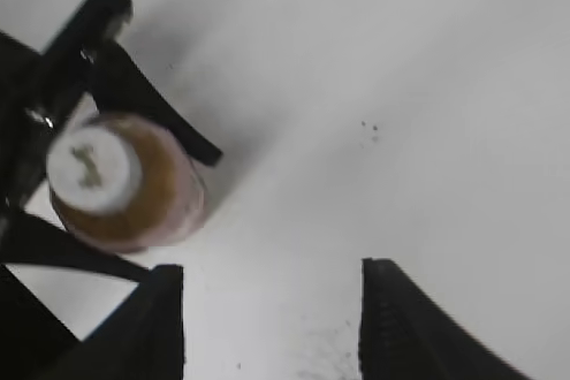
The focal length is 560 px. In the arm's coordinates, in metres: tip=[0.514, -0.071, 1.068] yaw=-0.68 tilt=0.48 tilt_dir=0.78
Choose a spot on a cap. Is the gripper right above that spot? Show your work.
Cap: pixel (92, 164)
Going straight down, the gripper lands at: (245, 242)
Offset right in the picture: about -0.065 m
Offset up in the picture: about 0.040 m
Picture right, in the arm's axes = (cos(yaw), sin(yaw)) = (cos(-0.68), sin(-0.68)) = (0.778, -0.629)
Picture up, in the arm's axes = (-sin(yaw), cos(yaw)) = (0.629, 0.778)
Move = offset right * picture right + offset up * picture up = -0.065 * (0.778, -0.629) + 0.040 * (0.629, 0.778) = (-0.025, 0.072) m
Goal = tip + move = (0.514, -0.071) + (-0.025, 0.072) = (0.489, 0.001) m
Length of the move = sqrt((-0.025)^2 + 0.072^2) = 0.076 m
Lined up (within 0.02 m)? 0.076 >= 0.02, so no
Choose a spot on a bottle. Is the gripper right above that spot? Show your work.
Bottle: pixel (157, 197)
Going straight down, the gripper lands at: (245, 242)
Offset right in the picture: about -0.043 m
Offset up in the picture: about 0.028 m
Picture right, in the arm's axes = (cos(yaw), sin(yaw)) = (cos(-0.68), sin(-0.68)) = (0.778, -0.629)
Picture up, in the arm's axes = (-sin(yaw), cos(yaw)) = (0.629, 0.778)
Move = offset right * picture right + offset up * picture up = -0.043 * (0.778, -0.629) + 0.028 * (0.629, 0.778) = (-0.016, 0.049) m
Goal = tip + move = (0.514, -0.071) + (-0.016, 0.049) = (0.498, -0.022) m
Length of the move = sqrt((-0.016)^2 + 0.049^2) = 0.052 m
Lined up (within 0.02 m)? 0.052 >= 0.02, so no
